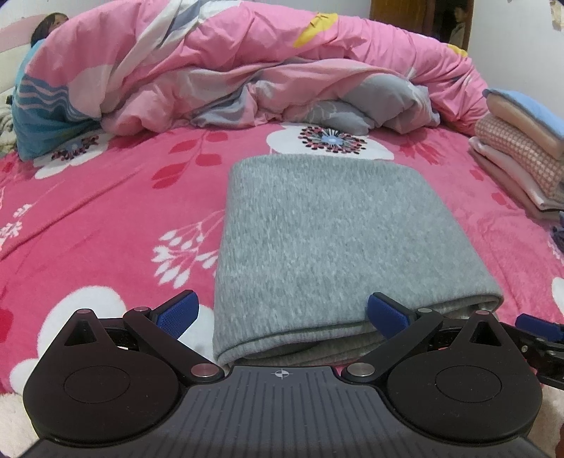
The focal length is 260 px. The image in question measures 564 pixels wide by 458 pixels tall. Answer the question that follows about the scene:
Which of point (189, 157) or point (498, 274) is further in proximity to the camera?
point (189, 157)

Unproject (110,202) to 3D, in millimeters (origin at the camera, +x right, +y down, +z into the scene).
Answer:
(-243, -40, 312)

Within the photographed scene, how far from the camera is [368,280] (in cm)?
17.5

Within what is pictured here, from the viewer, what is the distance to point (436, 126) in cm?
66.3

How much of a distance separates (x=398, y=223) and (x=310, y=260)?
3.82 inches

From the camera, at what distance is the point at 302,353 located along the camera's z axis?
0.517 ft

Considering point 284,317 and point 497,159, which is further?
point 497,159

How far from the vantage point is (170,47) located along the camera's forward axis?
0.377m

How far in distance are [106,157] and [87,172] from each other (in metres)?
0.056

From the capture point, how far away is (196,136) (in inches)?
19.08

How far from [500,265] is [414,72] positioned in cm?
58.7

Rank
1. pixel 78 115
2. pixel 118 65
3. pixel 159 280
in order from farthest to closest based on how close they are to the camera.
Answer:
pixel 78 115 > pixel 118 65 > pixel 159 280

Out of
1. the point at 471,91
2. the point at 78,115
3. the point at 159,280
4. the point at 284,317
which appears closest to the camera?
the point at 284,317

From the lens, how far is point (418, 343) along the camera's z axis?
0.231ft

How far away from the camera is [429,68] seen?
1.868 feet

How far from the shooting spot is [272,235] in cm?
22.1

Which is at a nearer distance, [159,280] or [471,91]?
[159,280]

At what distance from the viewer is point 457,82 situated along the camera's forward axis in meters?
0.587

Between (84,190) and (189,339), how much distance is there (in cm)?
32.8

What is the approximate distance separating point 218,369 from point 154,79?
54.2cm

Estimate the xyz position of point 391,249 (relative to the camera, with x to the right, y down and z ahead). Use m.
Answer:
(0.087, 0.015, 0.201)

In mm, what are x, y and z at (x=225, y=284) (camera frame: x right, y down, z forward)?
(-43, 39, 187)

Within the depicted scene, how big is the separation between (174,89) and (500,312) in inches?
24.84
